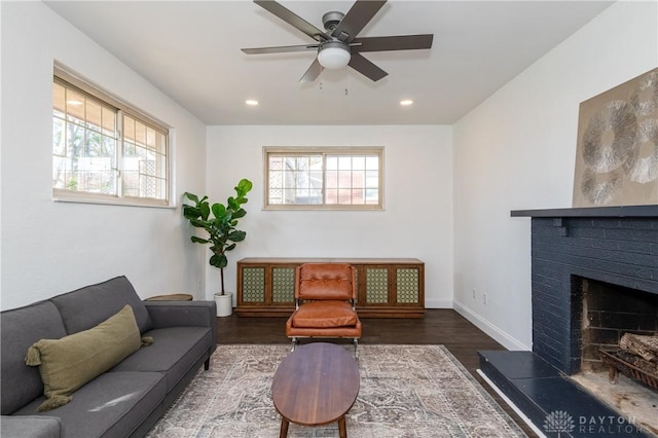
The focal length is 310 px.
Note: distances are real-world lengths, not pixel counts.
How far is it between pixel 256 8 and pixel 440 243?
3.98 m

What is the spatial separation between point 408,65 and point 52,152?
9.69 ft

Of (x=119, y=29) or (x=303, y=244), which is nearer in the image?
(x=119, y=29)

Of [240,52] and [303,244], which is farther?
[303,244]

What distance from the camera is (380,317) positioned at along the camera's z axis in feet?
14.3

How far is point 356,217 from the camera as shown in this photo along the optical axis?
4.86 m

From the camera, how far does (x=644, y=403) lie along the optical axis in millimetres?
1883

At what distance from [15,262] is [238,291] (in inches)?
105

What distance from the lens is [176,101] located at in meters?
3.82

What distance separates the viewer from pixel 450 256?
483 cm

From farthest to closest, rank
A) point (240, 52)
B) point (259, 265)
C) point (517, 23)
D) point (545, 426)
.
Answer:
point (259, 265), point (240, 52), point (517, 23), point (545, 426)

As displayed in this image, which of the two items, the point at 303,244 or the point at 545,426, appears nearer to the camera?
the point at 545,426

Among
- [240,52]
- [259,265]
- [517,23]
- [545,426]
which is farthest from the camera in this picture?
[259,265]

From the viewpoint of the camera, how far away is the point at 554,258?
7.71ft

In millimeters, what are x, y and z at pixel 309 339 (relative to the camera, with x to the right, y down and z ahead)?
(-223, 1416, 3611)

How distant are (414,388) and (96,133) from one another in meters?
3.46

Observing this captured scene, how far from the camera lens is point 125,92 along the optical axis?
2.90 m

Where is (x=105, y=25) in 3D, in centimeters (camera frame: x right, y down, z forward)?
(-166, -144, 229)

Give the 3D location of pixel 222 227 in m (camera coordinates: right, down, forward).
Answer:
(-1.44, 0.12, 4.16)

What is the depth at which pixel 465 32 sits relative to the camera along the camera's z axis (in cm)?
235

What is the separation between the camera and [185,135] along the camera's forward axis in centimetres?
416

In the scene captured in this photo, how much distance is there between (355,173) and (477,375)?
3252 millimetres

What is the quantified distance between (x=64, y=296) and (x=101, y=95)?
1.76m
